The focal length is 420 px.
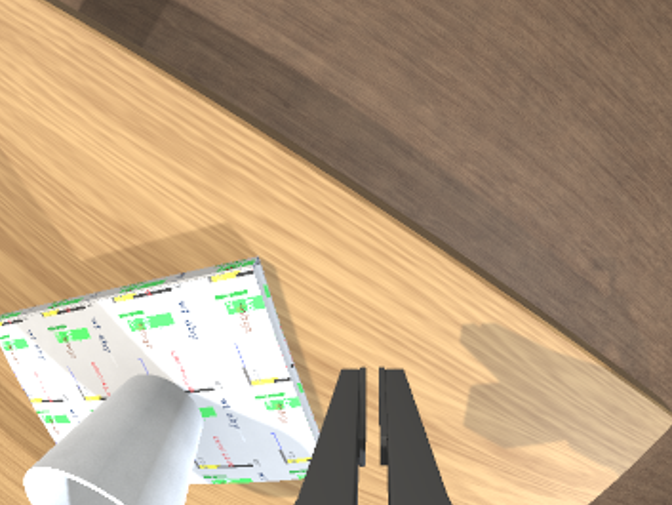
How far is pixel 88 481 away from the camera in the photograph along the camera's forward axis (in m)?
0.125

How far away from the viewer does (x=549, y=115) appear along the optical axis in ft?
2.912

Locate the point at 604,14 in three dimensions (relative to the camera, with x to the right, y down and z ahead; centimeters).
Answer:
(65.8, -59.6, 78.7)

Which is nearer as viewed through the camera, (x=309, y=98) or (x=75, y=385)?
(x=75, y=385)

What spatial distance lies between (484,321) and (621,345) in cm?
120.8

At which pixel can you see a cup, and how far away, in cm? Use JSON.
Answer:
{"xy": [126, 467], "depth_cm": 14.3}

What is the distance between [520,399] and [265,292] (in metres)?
0.154

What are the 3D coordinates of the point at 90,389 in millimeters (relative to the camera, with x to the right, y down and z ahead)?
(-150, 83, 219)

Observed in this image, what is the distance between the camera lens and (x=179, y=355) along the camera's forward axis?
205 mm

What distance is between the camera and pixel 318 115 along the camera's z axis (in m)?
0.930

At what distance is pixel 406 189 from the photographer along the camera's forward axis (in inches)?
38.25

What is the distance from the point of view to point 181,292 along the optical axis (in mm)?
193

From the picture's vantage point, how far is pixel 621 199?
93.5 cm

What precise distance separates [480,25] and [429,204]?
0.445 metres

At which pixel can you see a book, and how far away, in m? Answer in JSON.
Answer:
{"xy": [183, 347], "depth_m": 0.203}

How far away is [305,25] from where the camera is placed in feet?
2.836

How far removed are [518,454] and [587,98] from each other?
95.1 centimetres
